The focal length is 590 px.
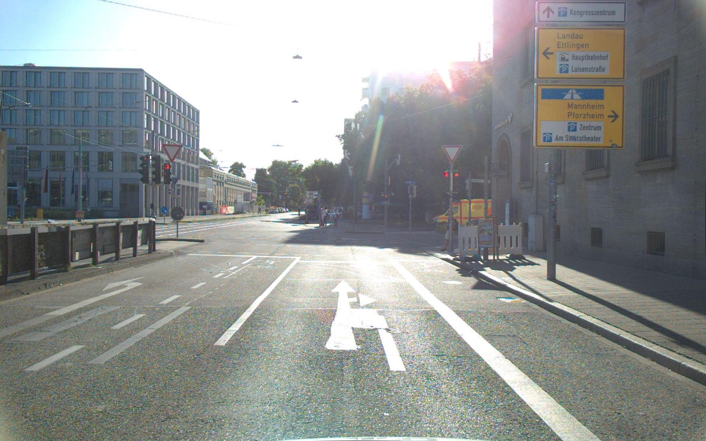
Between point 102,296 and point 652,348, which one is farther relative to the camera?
point 102,296

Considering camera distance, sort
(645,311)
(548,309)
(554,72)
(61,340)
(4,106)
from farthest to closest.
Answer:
1. (554,72)
2. (4,106)
3. (548,309)
4. (645,311)
5. (61,340)

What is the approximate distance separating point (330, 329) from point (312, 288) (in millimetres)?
4462

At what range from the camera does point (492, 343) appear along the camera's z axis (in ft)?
23.6

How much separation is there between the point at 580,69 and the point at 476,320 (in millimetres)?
7234

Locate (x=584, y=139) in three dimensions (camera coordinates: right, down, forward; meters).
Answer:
(4.88, -1.60, 12.86)

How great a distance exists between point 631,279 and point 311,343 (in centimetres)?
872

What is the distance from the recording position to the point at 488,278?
14638 millimetres

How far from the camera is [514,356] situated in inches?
254

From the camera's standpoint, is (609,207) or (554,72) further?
(609,207)

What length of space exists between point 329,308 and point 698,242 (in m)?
8.43

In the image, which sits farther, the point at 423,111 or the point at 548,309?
the point at 423,111

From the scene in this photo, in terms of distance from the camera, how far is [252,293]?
432 inches

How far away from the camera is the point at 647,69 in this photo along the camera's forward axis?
1483 cm

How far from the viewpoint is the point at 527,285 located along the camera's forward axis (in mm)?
12464

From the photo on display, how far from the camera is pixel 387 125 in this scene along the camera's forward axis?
61.6 m

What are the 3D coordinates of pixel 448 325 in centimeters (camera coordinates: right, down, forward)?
(125, 145, 831)

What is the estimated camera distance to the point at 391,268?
1669cm

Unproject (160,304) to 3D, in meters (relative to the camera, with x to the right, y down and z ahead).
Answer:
(-3.19, 1.34, 9.53)

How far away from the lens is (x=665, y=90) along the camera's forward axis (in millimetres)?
13912

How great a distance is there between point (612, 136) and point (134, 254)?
13279 millimetres

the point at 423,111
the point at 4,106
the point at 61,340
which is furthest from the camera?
the point at 423,111

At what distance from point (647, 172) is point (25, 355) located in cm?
1398
